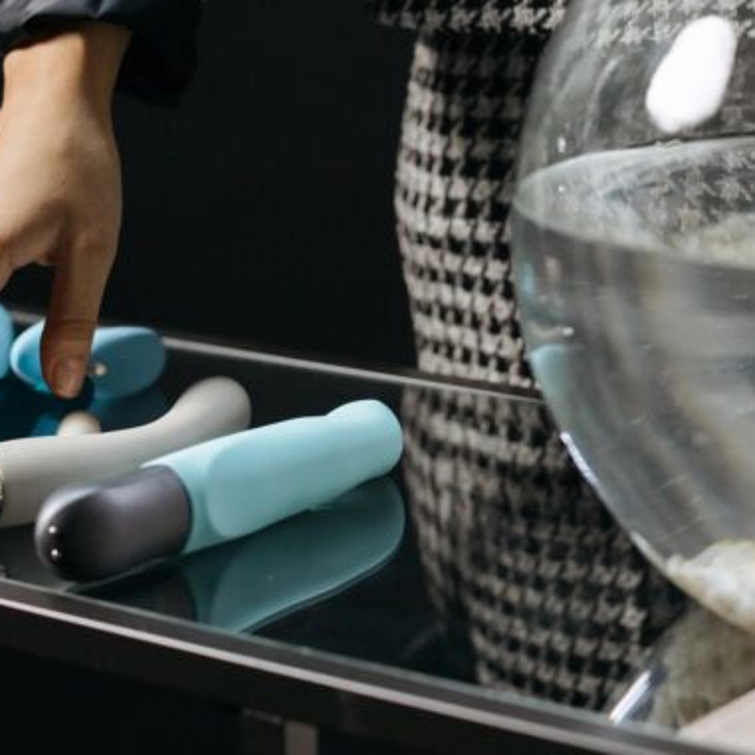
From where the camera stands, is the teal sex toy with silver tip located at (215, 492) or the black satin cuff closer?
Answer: the teal sex toy with silver tip
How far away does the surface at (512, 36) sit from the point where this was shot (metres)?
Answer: approx. 1.76 meters
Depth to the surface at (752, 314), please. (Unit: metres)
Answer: approx. 1.16 meters
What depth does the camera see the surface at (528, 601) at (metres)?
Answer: approx. 1.25 meters
